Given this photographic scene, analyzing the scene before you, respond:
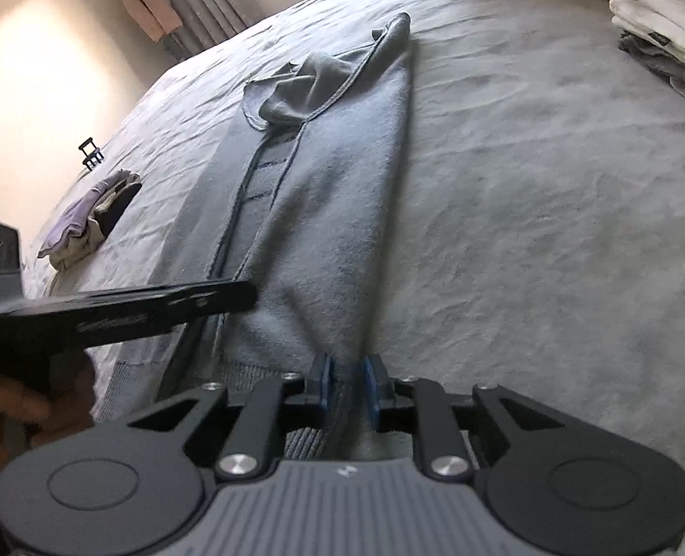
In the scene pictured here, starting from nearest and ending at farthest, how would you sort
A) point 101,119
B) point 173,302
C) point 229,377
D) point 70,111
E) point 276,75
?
point 173,302, point 229,377, point 276,75, point 70,111, point 101,119

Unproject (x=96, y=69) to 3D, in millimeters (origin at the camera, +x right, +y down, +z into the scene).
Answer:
(-1678, -1414, 1712)

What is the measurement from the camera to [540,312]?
0.147m

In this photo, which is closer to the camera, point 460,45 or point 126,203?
point 460,45

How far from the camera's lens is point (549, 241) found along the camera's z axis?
0.540ft

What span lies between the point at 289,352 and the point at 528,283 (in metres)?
0.127

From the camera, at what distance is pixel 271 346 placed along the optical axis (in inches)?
7.79

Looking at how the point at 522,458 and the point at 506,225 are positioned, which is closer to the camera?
the point at 522,458

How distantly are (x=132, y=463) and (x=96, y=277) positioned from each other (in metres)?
0.478

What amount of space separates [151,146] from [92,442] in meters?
0.822

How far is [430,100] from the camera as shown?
294 mm

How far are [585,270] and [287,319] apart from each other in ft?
0.534

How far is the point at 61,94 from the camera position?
150.4 cm

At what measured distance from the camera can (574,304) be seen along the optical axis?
14.0 centimetres

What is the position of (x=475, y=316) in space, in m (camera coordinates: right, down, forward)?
(0.063, 0.018, 0.162)

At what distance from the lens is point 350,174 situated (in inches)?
10.07

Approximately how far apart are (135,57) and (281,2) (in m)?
1.155

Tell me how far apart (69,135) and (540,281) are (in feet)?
8.027

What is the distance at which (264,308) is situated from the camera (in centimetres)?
21.8

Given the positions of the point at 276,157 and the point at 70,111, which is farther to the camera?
the point at 70,111

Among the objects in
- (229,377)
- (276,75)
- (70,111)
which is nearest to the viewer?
(229,377)

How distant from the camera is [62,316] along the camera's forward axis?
125 mm

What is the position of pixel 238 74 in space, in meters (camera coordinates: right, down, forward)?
(-0.240, -0.467, 0.710)
